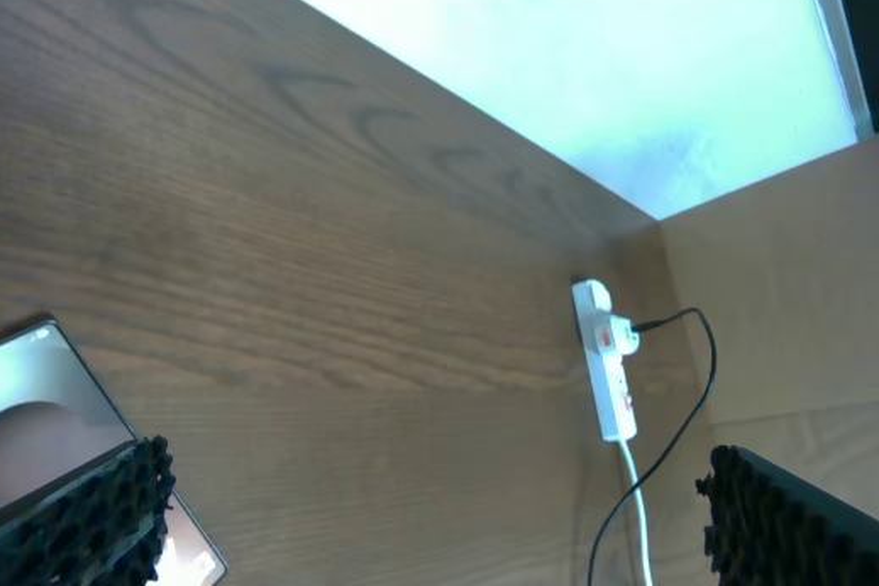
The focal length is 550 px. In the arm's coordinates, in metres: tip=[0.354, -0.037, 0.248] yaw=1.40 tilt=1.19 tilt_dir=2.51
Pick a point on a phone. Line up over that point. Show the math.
Phone: pixel (12, 415)
Going straight down, the gripper lands at: (19, 543)
Gap right in the image ≈ -0.022 m
Gap up in the image ≈ 0.052 m
Image right, in the arm's axes = (cos(yaw), sin(yaw)) = (cos(1.40), sin(1.40)) = (0.170, 0.985)
Image up, in the arm's axes = (-sin(yaw), cos(yaw)) = (-0.985, 0.170)
Move = gap right * image right + gap up * image up = -0.022 * (0.170, 0.985) + 0.052 * (-0.985, 0.170) = (-0.055, -0.013) m
Goal = tip + move = (0.354, -0.037) + (-0.055, -0.013) = (0.299, -0.050) m
Length of the move = sqrt((-0.055)^2 + (-0.013)^2) = 0.057 m
Lined up to begin with (within 0.02 m)? 0.057 >= 0.02, so no
